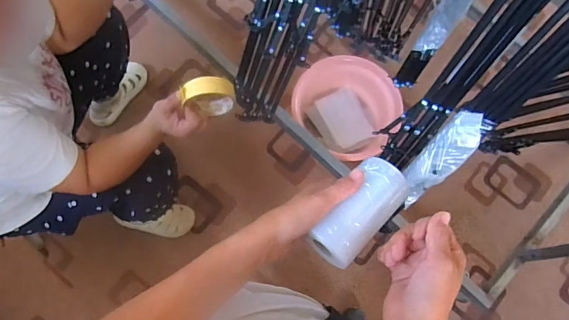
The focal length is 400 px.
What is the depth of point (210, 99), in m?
0.651
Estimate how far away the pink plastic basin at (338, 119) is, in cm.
141.0
